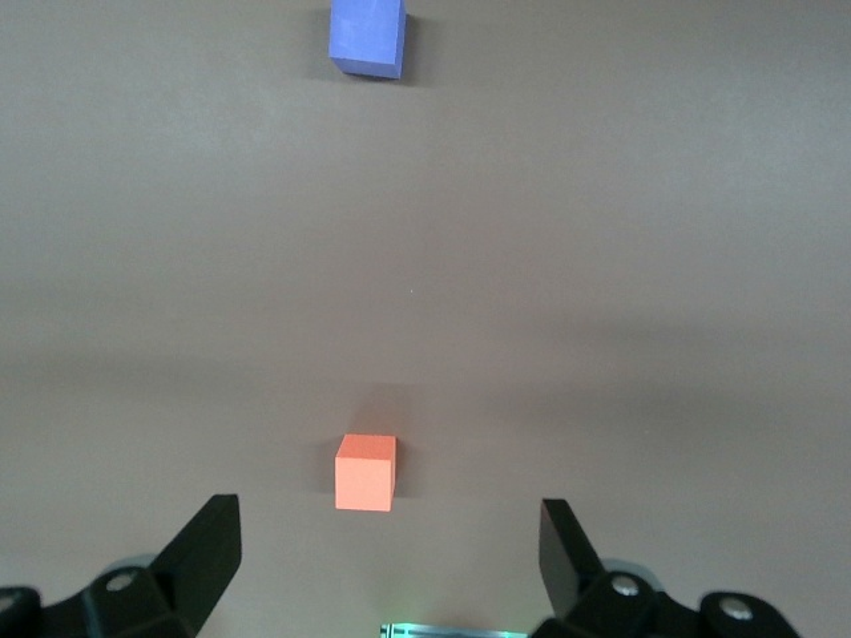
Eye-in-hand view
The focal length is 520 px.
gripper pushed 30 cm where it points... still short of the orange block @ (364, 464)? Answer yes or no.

yes

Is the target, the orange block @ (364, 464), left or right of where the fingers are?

I'm going with left.

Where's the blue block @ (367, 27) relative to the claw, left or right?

I'd say left.

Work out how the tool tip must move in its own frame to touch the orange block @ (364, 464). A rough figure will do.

You'd move 6 cm to the left, 14 cm down and 38 cm forward.

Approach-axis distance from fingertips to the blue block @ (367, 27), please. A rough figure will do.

I'd say 32 cm.

